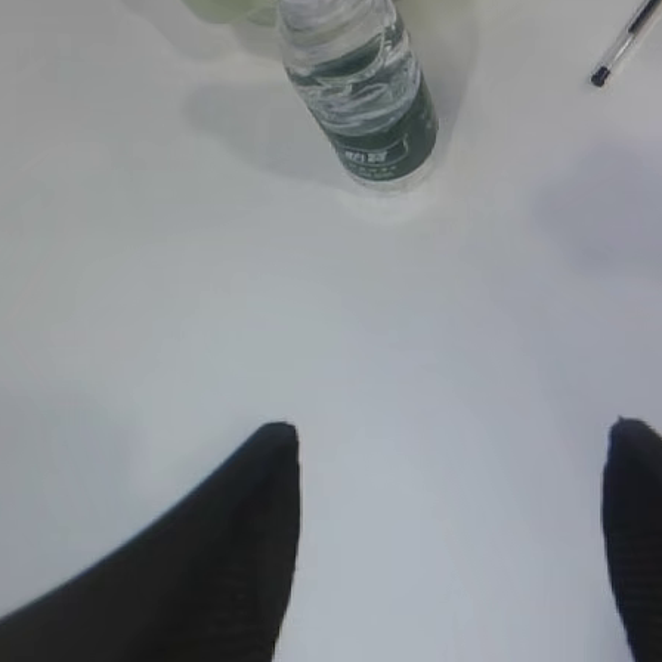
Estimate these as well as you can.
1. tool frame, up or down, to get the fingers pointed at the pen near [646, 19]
up
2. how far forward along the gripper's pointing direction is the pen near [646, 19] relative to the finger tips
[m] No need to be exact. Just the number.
0.36
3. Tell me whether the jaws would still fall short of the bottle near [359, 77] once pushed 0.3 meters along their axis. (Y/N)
N
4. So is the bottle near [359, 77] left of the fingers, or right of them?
left
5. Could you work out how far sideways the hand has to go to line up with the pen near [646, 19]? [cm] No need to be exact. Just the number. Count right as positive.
12
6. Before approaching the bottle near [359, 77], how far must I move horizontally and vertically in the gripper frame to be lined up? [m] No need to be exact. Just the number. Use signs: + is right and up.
(-0.04, 0.04)
